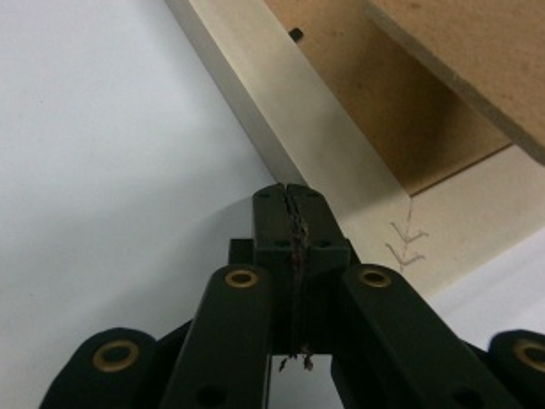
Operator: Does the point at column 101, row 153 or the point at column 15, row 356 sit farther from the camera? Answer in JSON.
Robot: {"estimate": "point at column 101, row 153"}
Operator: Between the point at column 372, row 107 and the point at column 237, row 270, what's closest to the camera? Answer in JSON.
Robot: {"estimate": "point at column 237, row 270"}
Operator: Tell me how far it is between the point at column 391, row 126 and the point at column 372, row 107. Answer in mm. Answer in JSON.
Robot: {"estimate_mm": 11}
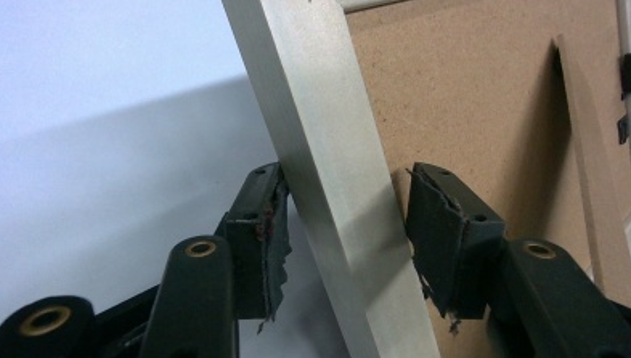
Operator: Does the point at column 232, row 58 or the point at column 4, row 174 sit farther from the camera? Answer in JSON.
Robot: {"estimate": "point at column 232, row 58"}
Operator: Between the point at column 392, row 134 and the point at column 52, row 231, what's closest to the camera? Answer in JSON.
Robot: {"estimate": "point at column 392, row 134"}
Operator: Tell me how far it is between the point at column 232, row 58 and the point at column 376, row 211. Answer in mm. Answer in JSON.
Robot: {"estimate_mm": 171}
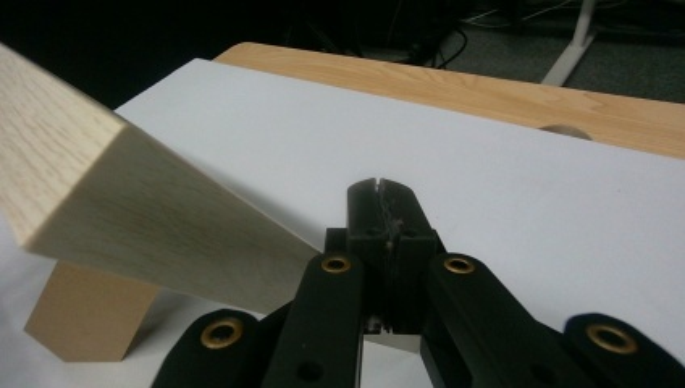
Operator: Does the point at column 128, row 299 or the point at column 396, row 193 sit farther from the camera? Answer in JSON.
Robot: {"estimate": "point at column 128, row 299"}
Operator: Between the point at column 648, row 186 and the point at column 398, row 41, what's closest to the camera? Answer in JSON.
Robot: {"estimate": "point at column 648, row 186"}
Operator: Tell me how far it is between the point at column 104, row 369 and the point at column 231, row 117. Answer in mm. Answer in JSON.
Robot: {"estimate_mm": 288}
